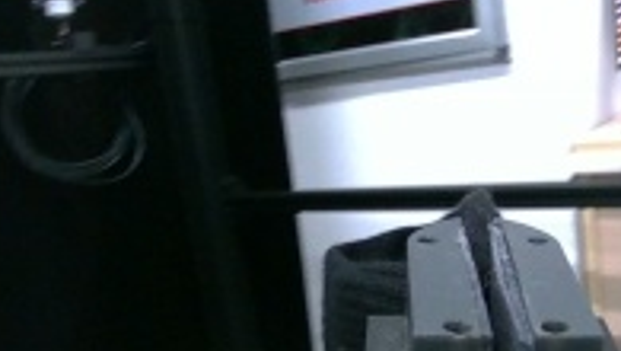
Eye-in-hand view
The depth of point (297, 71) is 1.73 m.
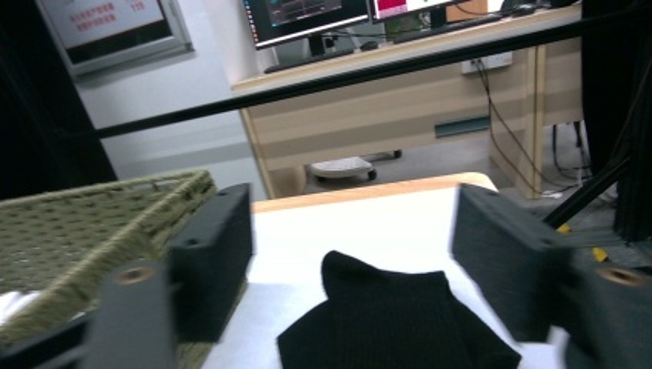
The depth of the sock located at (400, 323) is 0.22 m.
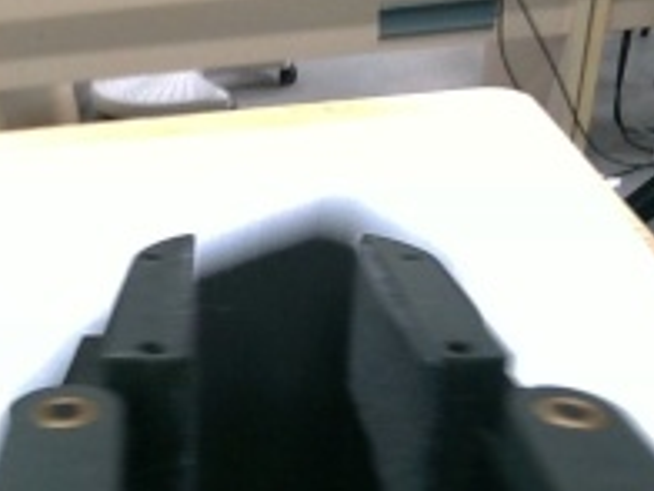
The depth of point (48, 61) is 1.41 m.
